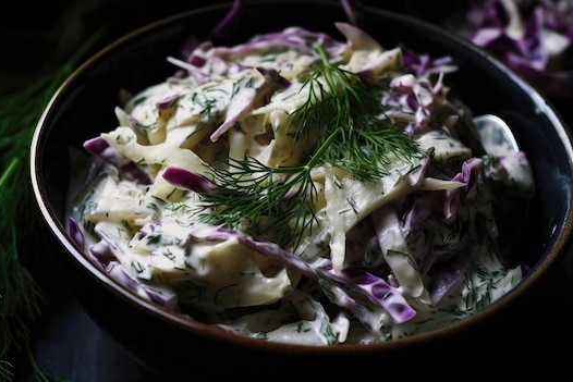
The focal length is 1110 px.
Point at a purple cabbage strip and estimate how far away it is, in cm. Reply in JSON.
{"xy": [324, 272], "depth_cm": 29.9}
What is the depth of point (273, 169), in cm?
30.9
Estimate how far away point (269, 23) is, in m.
0.392
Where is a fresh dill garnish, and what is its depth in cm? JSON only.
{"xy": [333, 146], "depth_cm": 31.7}
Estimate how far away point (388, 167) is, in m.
0.311
